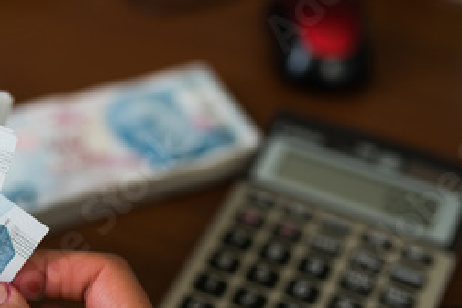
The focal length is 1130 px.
The longest visible dimension of the calculator display screen located at (362, 189) is eighty-five millimetres.
The 3D distance between the calculator located at (325, 264) and the calculator display screen located at (362, 189) comes to forty-three millimetres.
